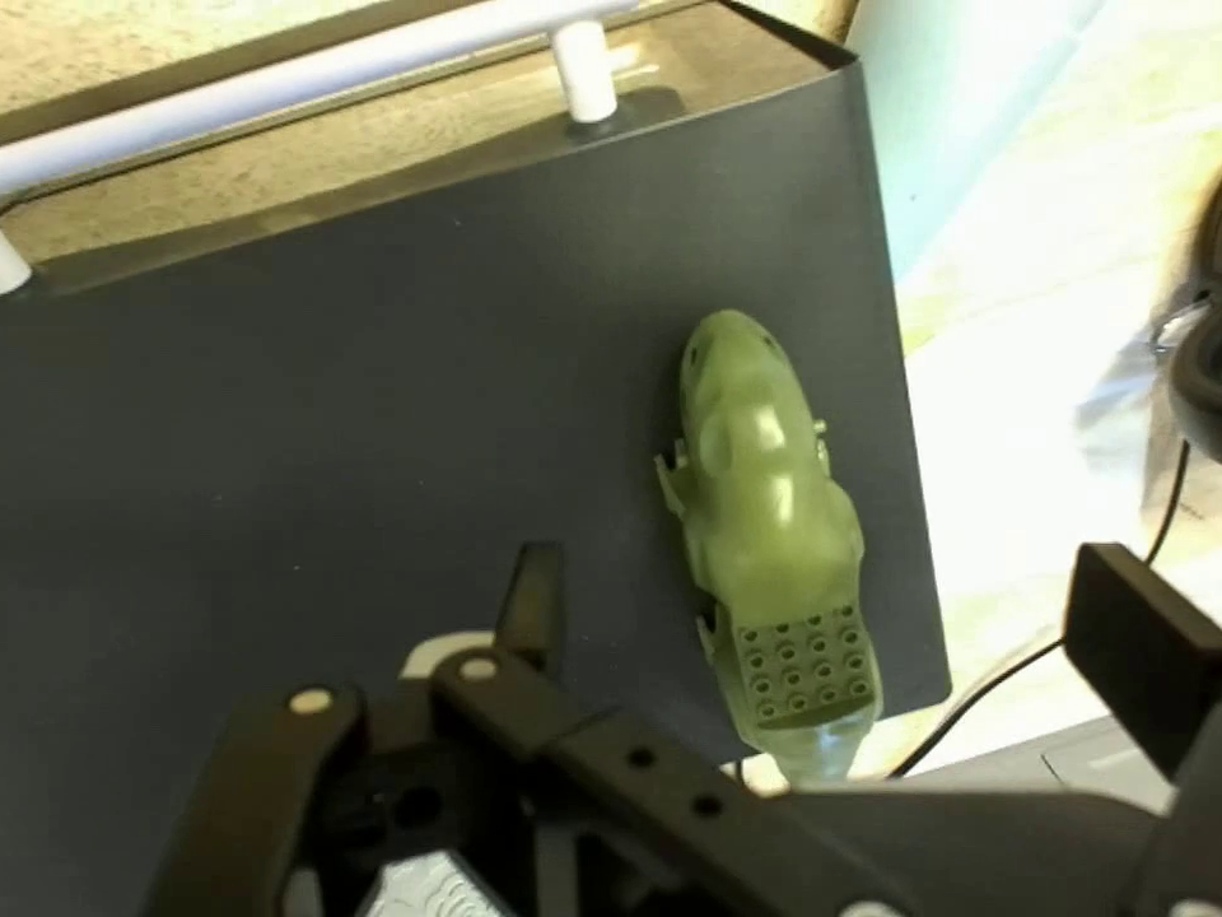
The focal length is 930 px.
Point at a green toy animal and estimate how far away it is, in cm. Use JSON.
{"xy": [755, 494], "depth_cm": 23.5}
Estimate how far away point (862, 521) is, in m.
0.282
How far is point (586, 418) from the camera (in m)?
0.255
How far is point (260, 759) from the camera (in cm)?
9.8
